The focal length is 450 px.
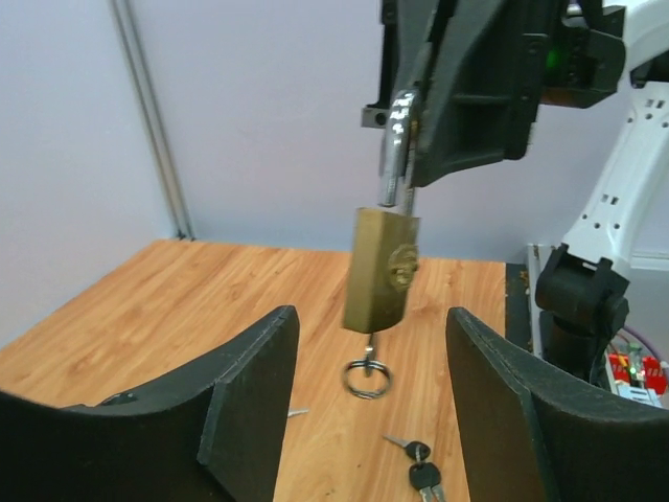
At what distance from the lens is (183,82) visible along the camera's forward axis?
876 mm

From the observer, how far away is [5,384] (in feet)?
2.039

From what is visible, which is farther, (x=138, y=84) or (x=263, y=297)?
(x=138, y=84)

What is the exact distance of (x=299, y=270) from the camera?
80.5 centimetres

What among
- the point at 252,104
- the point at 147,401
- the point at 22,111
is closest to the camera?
the point at 147,401

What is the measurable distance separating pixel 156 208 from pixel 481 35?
0.932 meters

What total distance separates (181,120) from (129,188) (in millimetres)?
167

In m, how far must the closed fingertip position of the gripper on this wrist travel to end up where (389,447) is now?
0.363

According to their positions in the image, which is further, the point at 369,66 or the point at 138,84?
the point at 138,84

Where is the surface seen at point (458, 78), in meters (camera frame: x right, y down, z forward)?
(0.040, -0.055, 0.142)

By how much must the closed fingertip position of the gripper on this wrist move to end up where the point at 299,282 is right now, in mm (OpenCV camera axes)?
(-68, 34, 617)

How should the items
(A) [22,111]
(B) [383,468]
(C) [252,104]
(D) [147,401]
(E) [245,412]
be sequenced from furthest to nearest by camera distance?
(C) [252,104] → (A) [22,111] → (B) [383,468] → (E) [245,412] → (D) [147,401]

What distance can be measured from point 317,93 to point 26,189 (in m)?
0.481

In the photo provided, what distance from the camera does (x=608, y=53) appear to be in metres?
0.267

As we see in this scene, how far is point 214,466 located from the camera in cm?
7.6

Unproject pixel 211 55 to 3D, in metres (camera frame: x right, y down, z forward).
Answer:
(-0.220, -0.352, 0.833)

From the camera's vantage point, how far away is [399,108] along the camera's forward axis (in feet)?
0.428

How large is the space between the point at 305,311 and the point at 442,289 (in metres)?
0.217

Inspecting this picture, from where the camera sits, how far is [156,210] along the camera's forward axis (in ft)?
3.204

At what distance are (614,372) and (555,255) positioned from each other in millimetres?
177

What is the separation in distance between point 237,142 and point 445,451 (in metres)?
0.684

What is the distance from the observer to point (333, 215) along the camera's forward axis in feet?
2.978

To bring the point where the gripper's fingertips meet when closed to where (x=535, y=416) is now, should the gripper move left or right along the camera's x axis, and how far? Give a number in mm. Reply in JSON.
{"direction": "right", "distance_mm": 18}

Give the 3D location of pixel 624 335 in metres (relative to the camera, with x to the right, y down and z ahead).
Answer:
(0.381, 0.111, 0.561)

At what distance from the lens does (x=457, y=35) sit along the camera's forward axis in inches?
5.70

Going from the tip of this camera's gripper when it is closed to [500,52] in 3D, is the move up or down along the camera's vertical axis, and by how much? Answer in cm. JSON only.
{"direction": "up", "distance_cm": 9.8}

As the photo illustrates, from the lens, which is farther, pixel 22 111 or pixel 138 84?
pixel 138 84
